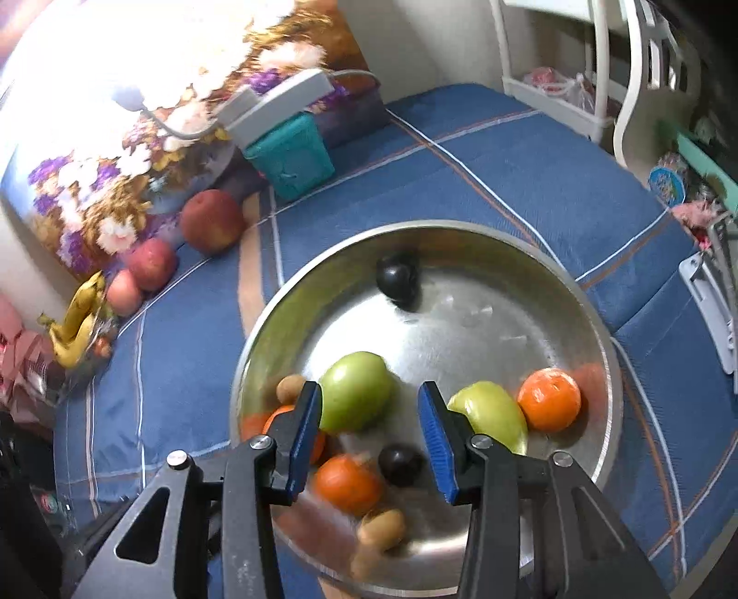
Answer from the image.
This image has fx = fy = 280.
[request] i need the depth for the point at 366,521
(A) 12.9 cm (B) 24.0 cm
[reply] A
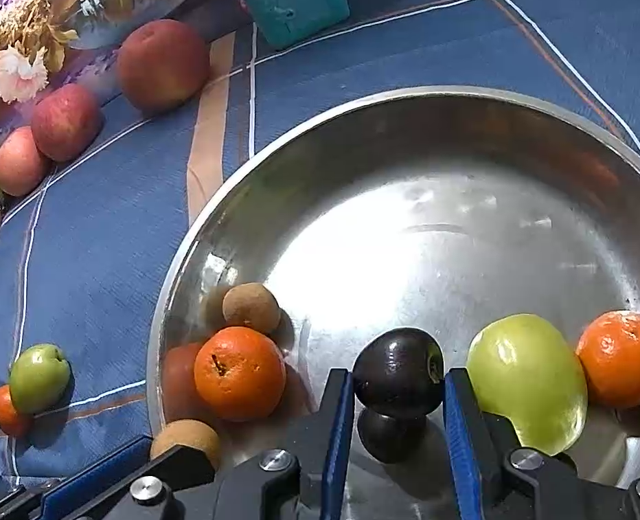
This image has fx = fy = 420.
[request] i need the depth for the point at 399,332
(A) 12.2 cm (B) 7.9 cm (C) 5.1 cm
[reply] A
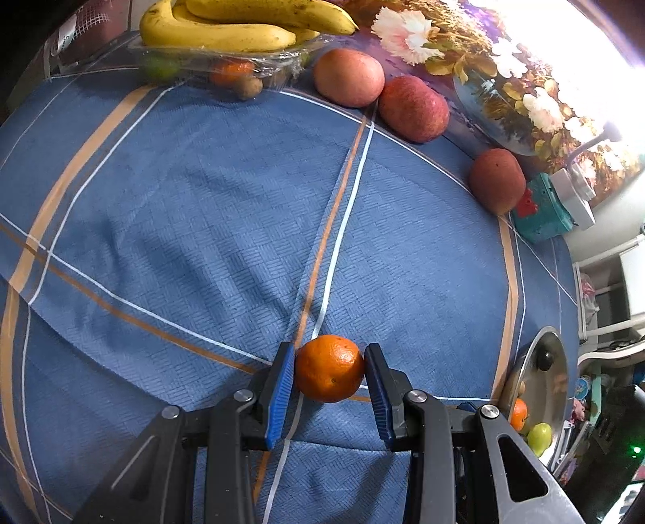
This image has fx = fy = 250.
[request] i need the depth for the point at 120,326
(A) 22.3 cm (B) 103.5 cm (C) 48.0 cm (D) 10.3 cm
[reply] D
